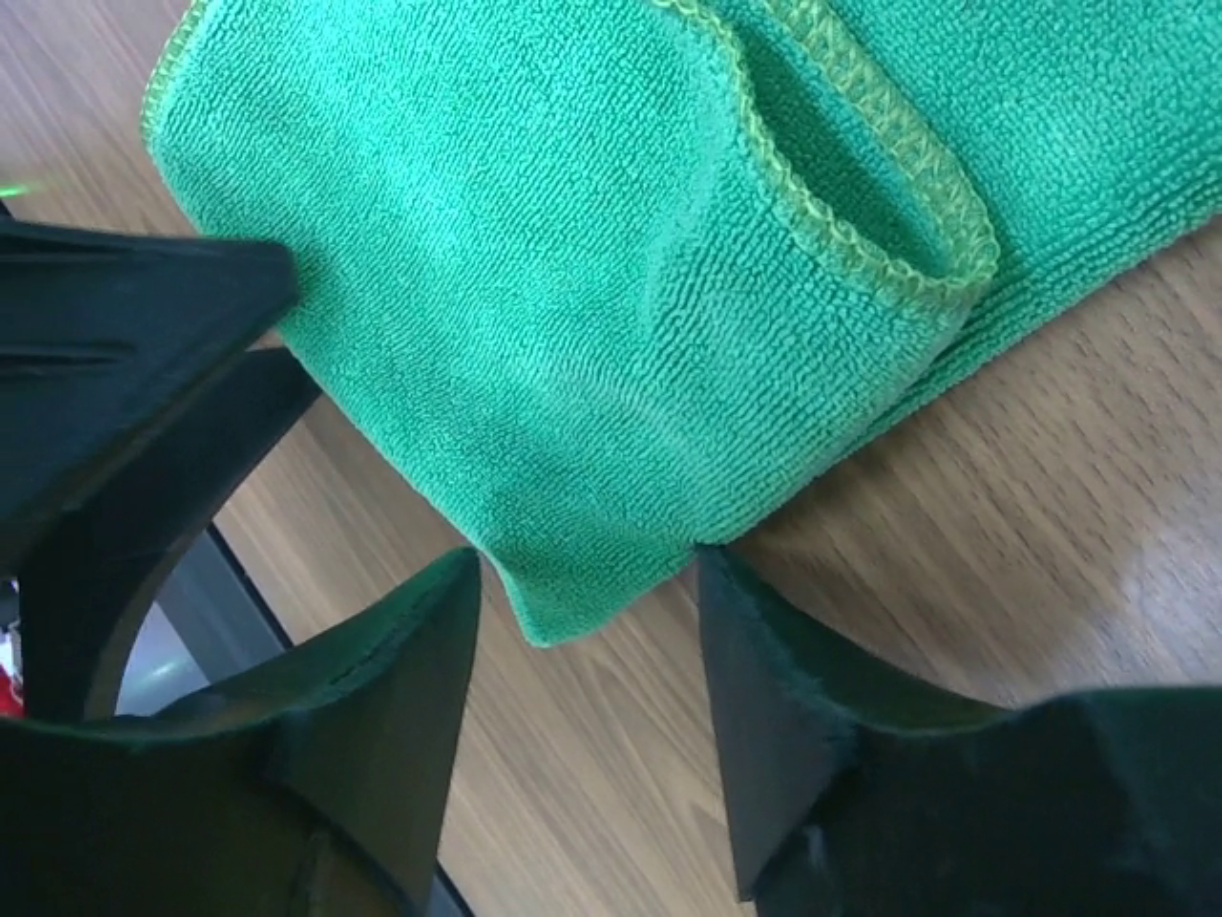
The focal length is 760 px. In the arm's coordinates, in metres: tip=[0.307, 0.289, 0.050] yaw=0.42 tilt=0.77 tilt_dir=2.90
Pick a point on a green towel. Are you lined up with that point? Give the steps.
Green towel: pixel (638, 256)
Going straight down, the gripper lands at: (599, 554)
Error right in the picture ≈ 0.011 m
Error up in the picture ≈ 0.060 m
Picture right, in the arm's axes = (cos(yaw), sin(yaw)) = (cos(0.42), sin(0.42)) = (0.913, 0.408)
Picture up, in the arm's axes = (-sin(yaw), cos(yaw)) = (-0.408, 0.913)
Move = error right · picture right + error up · picture up = 0.011 · (0.913, 0.408) + 0.060 · (-0.408, 0.913) = (-0.014, 0.059) m
Goal = tip + move = (0.307, 0.289) + (-0.014, 0.059) = (0.293, 0.348) m
Distance to move = √((-0.014)² + 0.059²) = 0.061 m
Lined up (within 0.02 m)? 0.061 ≥ 0.02, so no
